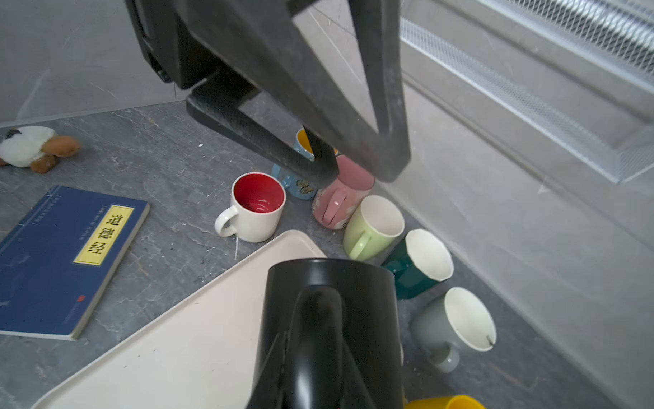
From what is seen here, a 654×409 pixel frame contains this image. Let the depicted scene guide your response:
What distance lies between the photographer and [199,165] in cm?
46.9

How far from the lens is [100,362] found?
0.813ft

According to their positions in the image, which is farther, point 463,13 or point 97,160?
point 463,13

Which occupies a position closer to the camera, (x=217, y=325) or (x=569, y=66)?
(x=217, y=325)

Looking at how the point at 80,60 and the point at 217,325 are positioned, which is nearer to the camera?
the point at 217,325

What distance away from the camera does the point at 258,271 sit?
383 millimetres

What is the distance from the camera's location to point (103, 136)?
0.425m

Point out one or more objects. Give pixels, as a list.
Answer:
- black mug (328, 290)

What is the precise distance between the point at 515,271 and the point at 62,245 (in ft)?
2.617

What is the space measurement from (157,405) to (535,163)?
0.667 meters

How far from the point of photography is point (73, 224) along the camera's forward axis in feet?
1.022

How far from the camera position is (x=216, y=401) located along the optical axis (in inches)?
10.65

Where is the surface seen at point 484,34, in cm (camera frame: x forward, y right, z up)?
(45.4, 28.1, 28.4)

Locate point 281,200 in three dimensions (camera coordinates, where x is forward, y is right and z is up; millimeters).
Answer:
(401, -78, 7)

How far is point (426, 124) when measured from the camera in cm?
55.8

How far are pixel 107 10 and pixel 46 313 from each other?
496 millimetres

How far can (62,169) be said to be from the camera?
0.360 meters

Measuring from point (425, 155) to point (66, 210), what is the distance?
2.168ft
